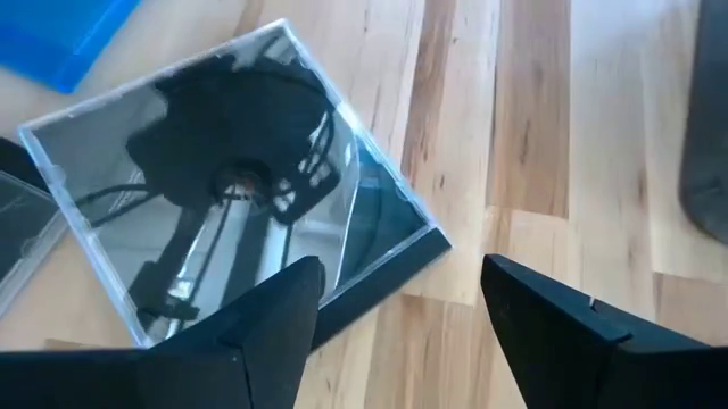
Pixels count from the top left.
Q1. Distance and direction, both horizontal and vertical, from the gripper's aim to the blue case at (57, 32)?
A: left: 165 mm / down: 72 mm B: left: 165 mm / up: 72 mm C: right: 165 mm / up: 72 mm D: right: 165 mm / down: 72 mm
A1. B

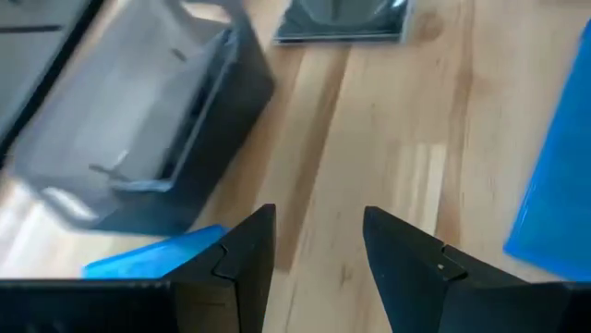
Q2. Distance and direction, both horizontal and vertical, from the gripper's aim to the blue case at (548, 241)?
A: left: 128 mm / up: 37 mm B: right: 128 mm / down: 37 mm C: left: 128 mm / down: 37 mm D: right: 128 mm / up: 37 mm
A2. B

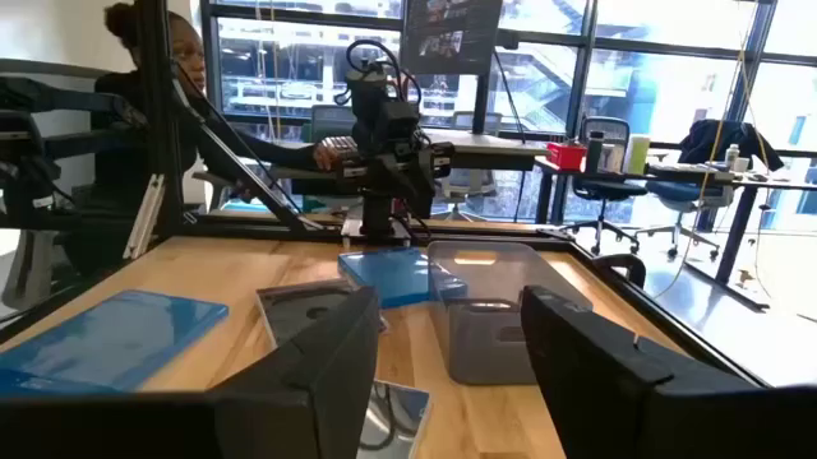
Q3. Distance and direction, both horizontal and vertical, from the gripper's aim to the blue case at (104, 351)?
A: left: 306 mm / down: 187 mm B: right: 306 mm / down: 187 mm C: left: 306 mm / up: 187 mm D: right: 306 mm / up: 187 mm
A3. A

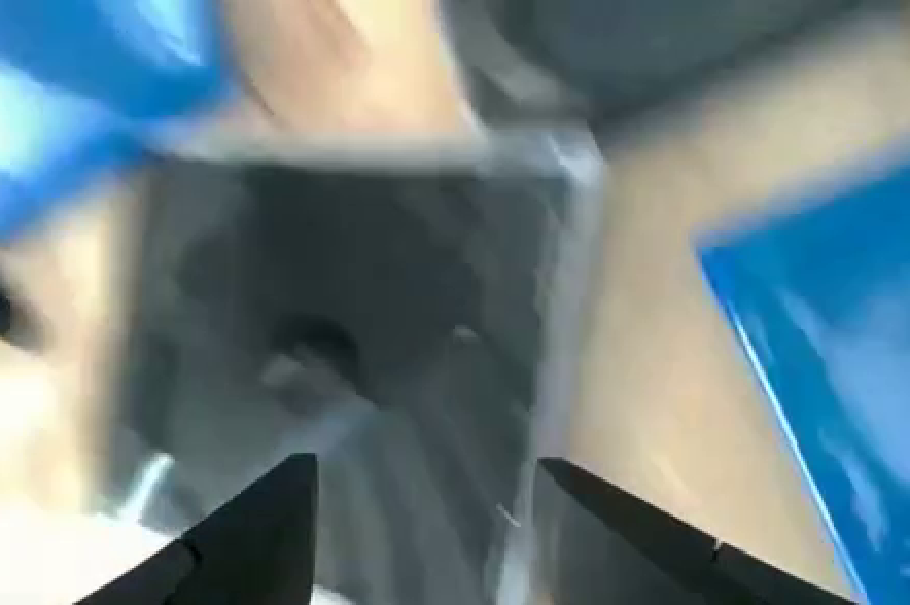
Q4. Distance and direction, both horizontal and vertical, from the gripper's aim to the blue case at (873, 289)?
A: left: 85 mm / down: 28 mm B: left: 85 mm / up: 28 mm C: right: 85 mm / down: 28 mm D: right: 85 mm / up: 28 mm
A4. D

